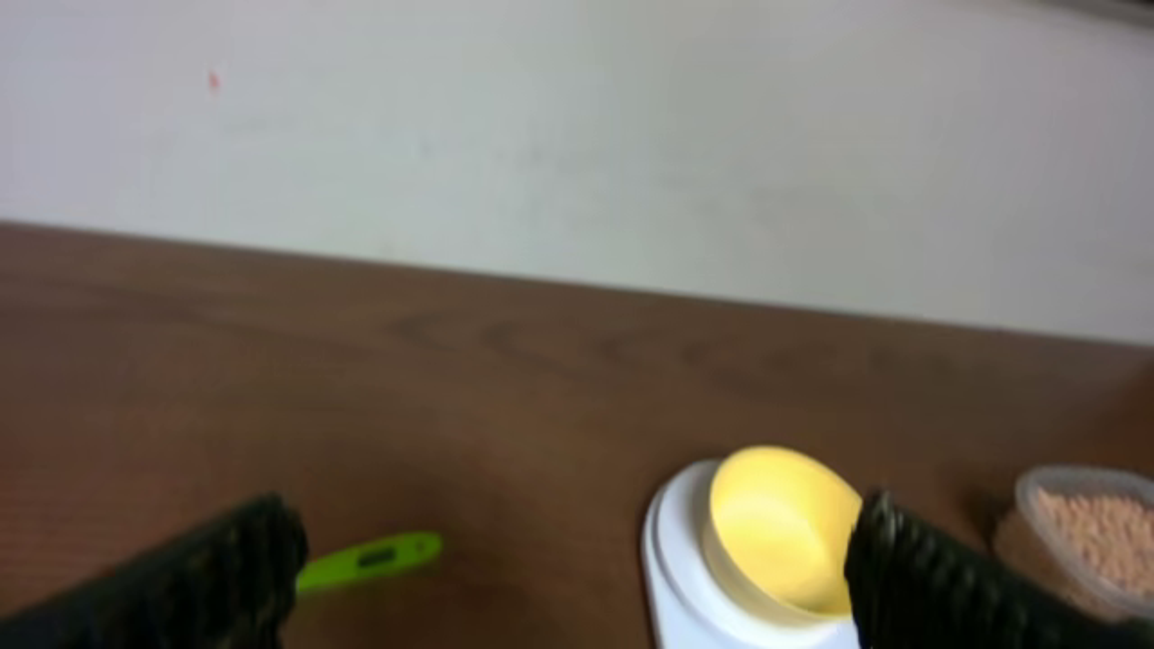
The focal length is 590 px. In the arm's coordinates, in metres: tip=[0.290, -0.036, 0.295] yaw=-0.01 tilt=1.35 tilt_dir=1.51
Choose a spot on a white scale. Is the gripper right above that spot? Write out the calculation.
White scale: pixel (698, 619)
Spot straight below the gripper: below the picture
Error right in the picture ≈ 0.134 m
Error up in the picture ≈ 0.114 m
Picture right, in the arm's axes = (cos(yaw), sin(yaw)) = (cos(-0.01), sin(-0.01)) = (1.000, -0.010)
Picture up, in the arm's axes = (-sin(yaw), cos(yaw)) = (0.010, 1.000)
Move = error right × picture right + error up × picture up = 0.134 × (1.000, -0.010) + 0.114 × (0.010, 1.000) = (0.135, 0.113) m
Target = tip + move = (0.290, -0.036) + (0.135, 0.113) = (0.425, 0.077) m
Distance to move = √(0.135² + 0.113²) = 0.176 m
Lined up (within 0.02 m)? 0.176 ≥ 0.02, so no
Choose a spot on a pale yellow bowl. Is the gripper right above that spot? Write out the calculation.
Pale yellow bowl: pixel (783, 503)
Spot straight below the gripper: below the picture
Error right in the picture ≈ 0.200 m
Error up in the picture ≈ 0.191 m
Picture right, in the arm's axes = (cos(yaw), sin(yaw)) = (cos(-0.01), sin(-0.01)) = (1.000, -0.010)
Picture up, in the arm's axes = (-sin(yaw), cos(yaw)) = (0.010, 1.000)
Move = error right × picture right + error up × picture up = 0.200 × (1.000, -0.010) + 0.191 × (0.010, 1.000) = (0.202, 0.189) m
Target = tip + move = (0.290, -0.036) + (0.202, 0.189) = (0.492, 0.153) m
Distance to move = √(0.202² + 0.189²) = 0.277 m
Lined up (within 0.02 m)? 0.277 ≥ 0.02, so no
